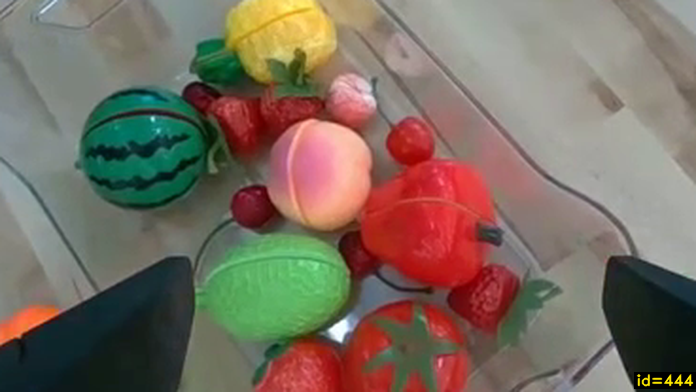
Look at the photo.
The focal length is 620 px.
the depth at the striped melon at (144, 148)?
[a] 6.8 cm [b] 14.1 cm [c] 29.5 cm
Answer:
c
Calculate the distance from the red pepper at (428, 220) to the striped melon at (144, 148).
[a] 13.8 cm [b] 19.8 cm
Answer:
a
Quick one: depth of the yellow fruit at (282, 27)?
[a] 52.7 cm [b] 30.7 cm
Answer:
b
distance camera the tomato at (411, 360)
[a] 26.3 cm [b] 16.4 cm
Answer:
a
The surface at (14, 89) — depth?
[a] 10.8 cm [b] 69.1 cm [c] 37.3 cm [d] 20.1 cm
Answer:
c
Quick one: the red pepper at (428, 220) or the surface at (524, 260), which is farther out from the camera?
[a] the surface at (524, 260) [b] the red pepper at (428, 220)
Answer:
a
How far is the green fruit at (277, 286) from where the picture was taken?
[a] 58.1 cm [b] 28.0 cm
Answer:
b
